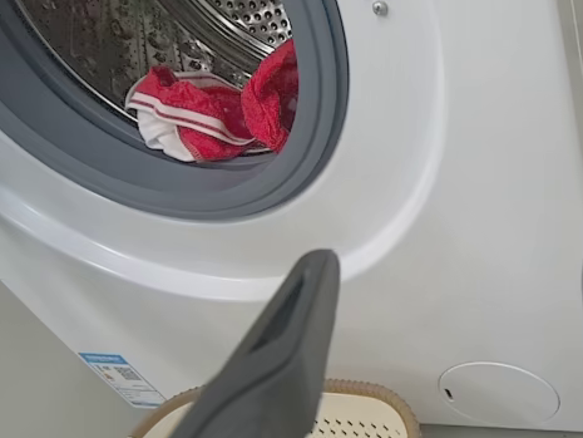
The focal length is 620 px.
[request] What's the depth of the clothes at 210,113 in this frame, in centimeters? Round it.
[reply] approx. 52 centimeters
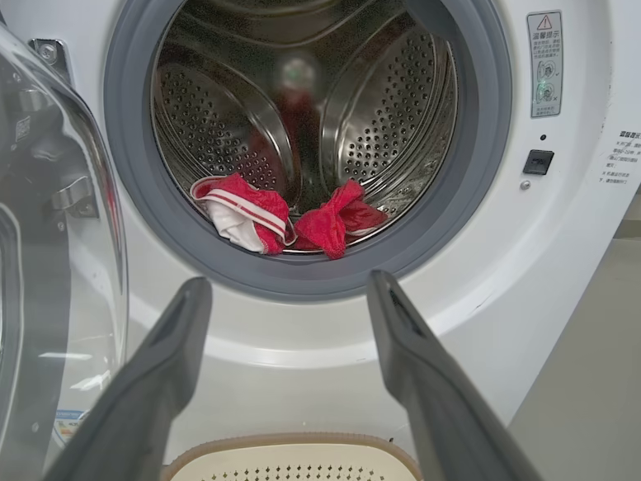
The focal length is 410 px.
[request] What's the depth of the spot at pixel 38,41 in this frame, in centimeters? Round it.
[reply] approx. 25 centimeters
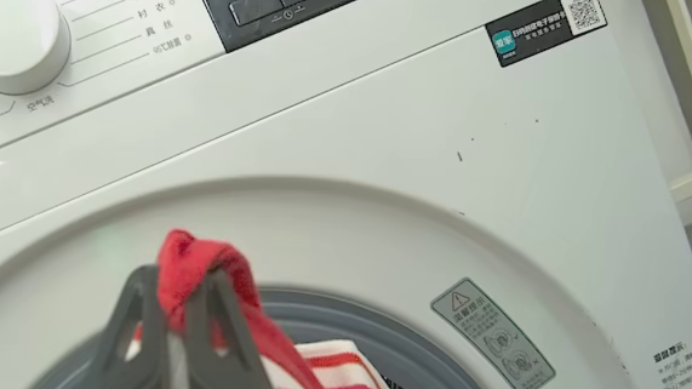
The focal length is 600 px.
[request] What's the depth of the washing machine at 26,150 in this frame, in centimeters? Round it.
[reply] approx. 25 centimeters
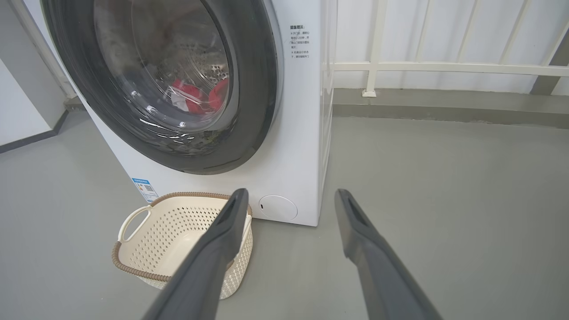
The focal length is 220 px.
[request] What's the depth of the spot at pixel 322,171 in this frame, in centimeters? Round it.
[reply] approx. 54 centimeters
